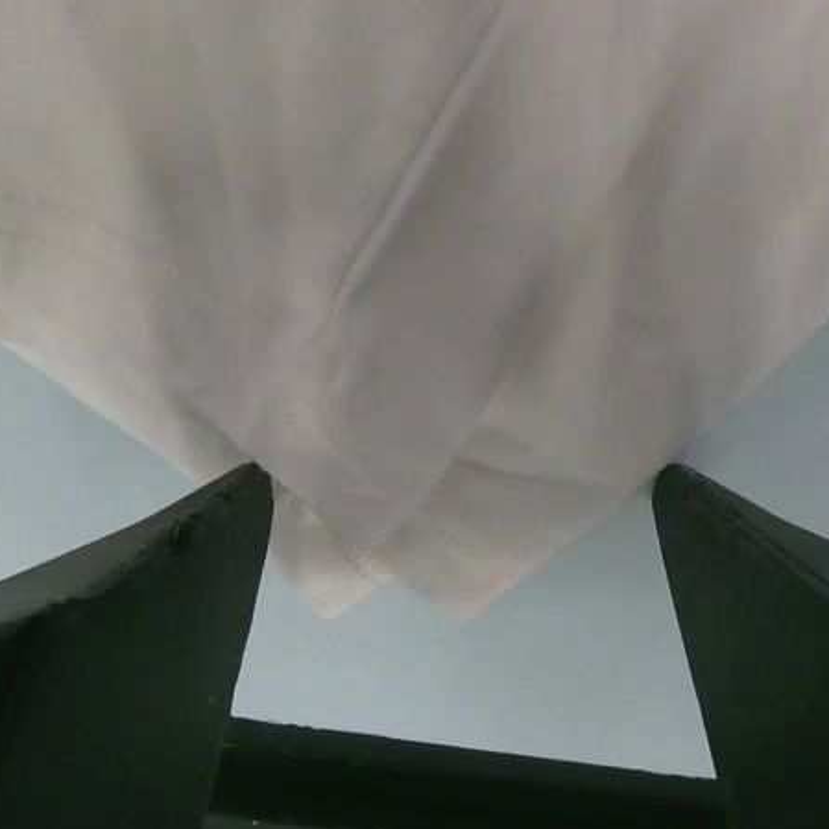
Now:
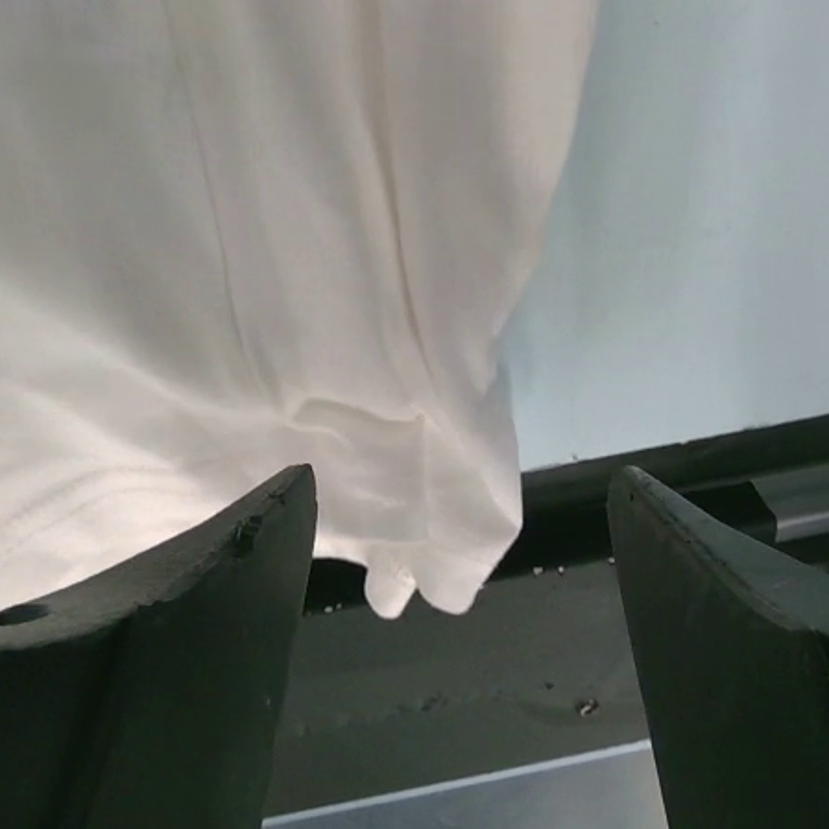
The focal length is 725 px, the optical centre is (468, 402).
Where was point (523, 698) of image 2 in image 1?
out of view
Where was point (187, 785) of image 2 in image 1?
on the gripper
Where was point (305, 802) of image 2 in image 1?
out of view
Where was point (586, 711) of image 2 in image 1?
out of view
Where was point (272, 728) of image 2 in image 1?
on the gripper
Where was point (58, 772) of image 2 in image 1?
on the gripper
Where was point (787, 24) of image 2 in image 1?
out of view
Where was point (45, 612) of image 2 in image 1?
on the gripper
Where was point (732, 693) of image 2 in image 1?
on the gripper
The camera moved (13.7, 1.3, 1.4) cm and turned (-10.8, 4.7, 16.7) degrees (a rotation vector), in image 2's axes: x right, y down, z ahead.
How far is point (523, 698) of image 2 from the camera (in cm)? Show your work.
Same point in image 1: out of view, so can't triangulate
Depth ≈ 26.7 cm
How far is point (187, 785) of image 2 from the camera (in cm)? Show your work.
Same point in image 1: it moves with the camera, so can't triangulate
Depth ≈ 8.4 cm
